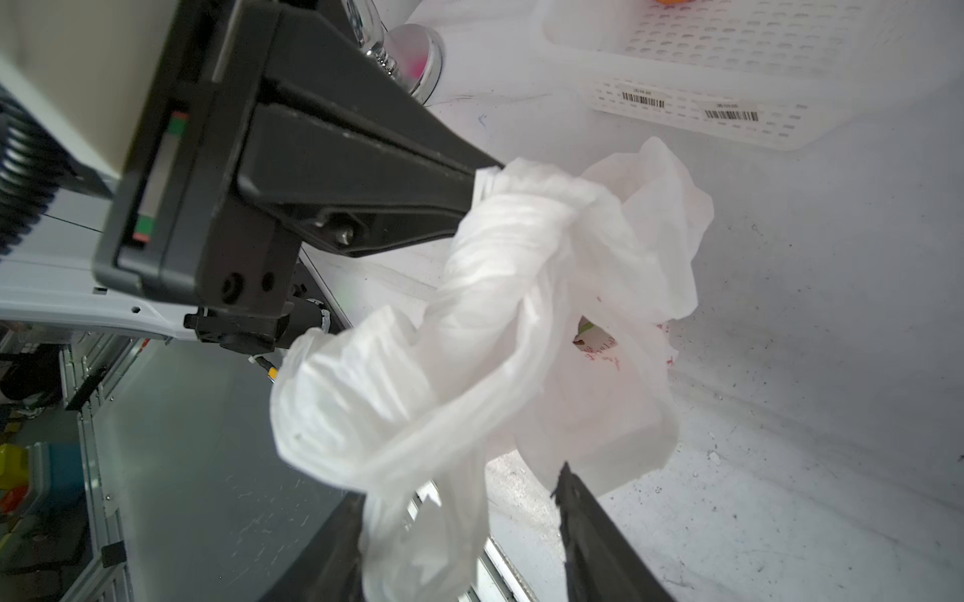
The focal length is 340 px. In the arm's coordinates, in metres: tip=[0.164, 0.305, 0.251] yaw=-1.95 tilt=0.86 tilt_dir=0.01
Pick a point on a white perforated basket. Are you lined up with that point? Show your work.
White perforated basket: pixel (845, 57)
Going straight down, the gripper lands at: (471, 492)
Gap right in the image ≈ 0.243 m
Gap up in the image ≈ 0.293 m
Image right, in the arm's axes = (cos(yaw), sin(yaw)) = (cos(-1.95), sin(-1.95)) = (-0.370, -0.929)
Image up, in the arm's axes = (-sin(yaw), cos(yaw)) = (0.929, -0.370)
Move = gap right × image right + gap up × image up = 0.243 × (-0.370, -0.929) + 0.293 × (0.929, -0.370) = (0.182, -0.334) m
Goal = tip + move = (0.164, 0.305) + (0.182, -0.334) = (0.346, -0.029) m
Length of the move = √(0.182² + (-0.334)²) = 0.380 m
Lined up (within 0.02 m)? 0.380 ≥ 0.02, so no
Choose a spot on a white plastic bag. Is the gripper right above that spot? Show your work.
White plastic bag: pixel (393, 398)
Going straight down, the gripper lands at: (471, 492)
Gap right in the image ≈ -0.003 m
Gap up in the image ≈ 0.022 m
Image right, in the arm's axes = (cos(yaw), sin(yaw)) = (cos(-1.95), sin(-1.95)) = (-0.370, -0.929)
Image up, in the arm's axes = (-sin(yaw), cos(yaw)) = (0.929, -0.370)
Move = gap right × image right + gap up × image up = -0.003 × (-0.370, -0.929) + 0.022 × (0.929, -0.370) = (0.022, -0.005) m
Goal = tip + move = (0.164, 0.305) + (0.022, -0.005) = (0.186, 0.300) m
Length of the move = √(0.022² + (-0.005)²) = 0.023 m
Lined up (within 0.02 m)? 0.023 ≥ 0.02, so no
